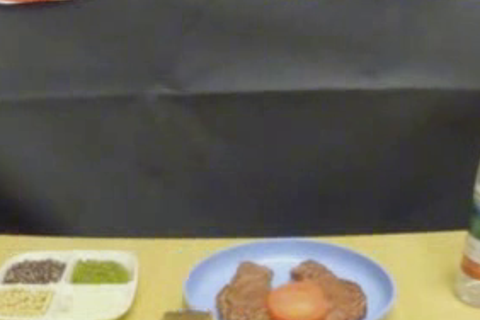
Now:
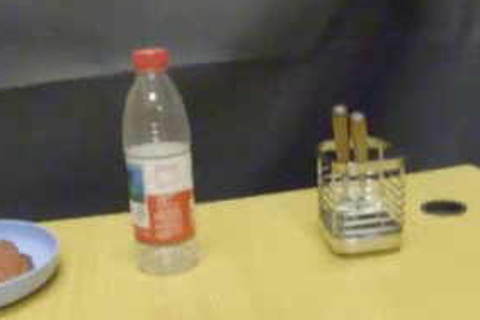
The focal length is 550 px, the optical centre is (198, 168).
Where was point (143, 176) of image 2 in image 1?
out of view
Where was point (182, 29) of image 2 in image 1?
[453, 52]
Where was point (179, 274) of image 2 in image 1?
out of view
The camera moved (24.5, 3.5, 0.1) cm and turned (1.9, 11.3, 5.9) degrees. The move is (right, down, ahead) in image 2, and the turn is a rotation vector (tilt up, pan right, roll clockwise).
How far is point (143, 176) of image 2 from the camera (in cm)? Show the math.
In image 1: out of view, so can't triangulate
Estimated depth ~ 51.1 cm
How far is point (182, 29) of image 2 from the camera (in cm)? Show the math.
In image 1: (453, 52)
Lens distortion: too large to triangulate
Estimated depth ~ 83.3 cm
